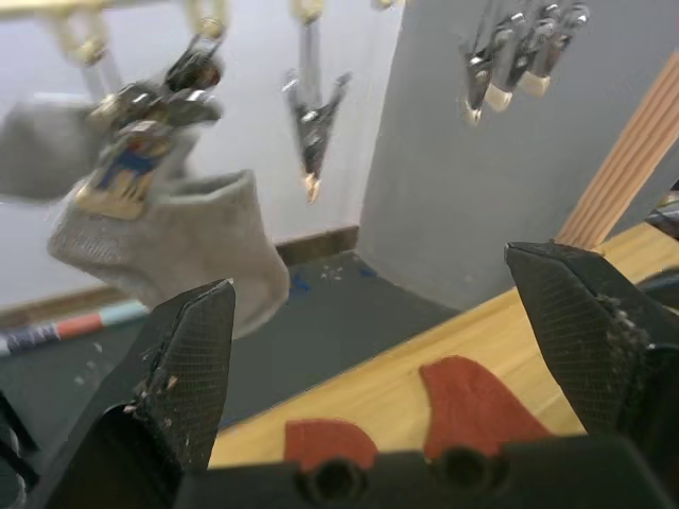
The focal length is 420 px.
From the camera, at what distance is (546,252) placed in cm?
9.0

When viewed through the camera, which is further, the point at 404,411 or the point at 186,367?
the point at 404,411

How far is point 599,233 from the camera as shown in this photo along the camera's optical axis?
0.516 meters

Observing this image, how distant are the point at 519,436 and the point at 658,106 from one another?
351mm

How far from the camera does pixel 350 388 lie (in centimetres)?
34.3

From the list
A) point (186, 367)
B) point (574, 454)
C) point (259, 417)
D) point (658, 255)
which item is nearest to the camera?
point (574, 454)

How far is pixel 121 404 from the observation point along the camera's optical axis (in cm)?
6.0

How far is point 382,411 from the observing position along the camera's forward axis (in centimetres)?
33.2

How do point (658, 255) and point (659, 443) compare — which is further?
point (658, 255)

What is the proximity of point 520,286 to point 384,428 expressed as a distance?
0.836 ft

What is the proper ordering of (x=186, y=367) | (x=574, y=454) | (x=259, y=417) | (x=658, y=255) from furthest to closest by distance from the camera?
(x=658, y=255)
(x=259, y=417)
(x=186, y=367)
(x=574, y=454)

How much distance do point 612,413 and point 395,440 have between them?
275mm

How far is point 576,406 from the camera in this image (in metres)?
0.080

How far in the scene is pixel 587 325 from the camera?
73mm

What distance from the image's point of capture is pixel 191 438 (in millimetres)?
71

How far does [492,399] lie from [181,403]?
1.111ft

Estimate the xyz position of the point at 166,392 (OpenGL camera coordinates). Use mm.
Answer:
(-28, -23, -65)

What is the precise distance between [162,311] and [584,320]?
0.078 meters

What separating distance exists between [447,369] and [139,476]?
339 mm

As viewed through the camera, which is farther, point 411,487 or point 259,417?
point 259,417

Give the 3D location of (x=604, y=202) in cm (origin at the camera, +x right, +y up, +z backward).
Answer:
(30.9, 5.5, -49.2)

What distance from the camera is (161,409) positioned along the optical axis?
0.209 ft

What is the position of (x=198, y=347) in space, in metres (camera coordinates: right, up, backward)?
(-0.028, -0.019, -0.080)
